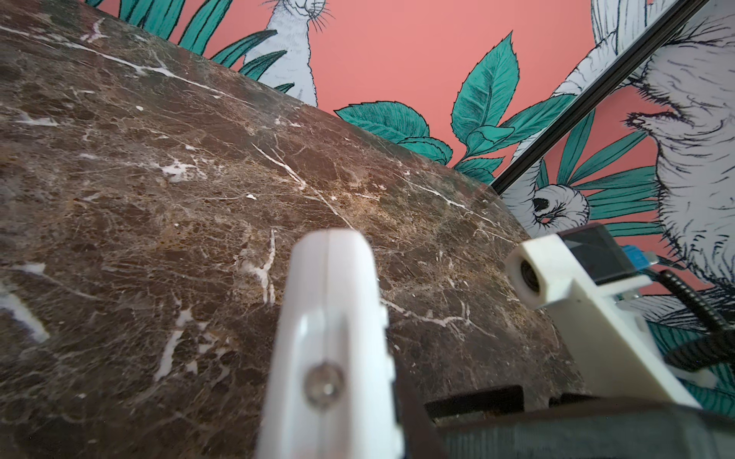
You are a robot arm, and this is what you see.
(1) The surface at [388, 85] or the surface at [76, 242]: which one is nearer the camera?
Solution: surface at [76, 242]
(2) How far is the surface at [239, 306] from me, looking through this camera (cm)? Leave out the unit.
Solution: 18.5
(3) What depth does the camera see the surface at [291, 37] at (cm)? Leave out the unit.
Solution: 42.2
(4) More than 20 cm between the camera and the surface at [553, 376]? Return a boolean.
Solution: true
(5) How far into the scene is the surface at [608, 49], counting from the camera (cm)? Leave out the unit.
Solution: 57.1
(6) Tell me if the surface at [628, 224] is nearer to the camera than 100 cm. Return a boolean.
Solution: true
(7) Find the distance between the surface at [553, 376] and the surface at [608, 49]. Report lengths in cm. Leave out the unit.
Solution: 66.8
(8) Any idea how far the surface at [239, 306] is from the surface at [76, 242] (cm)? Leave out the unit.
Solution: 10.3
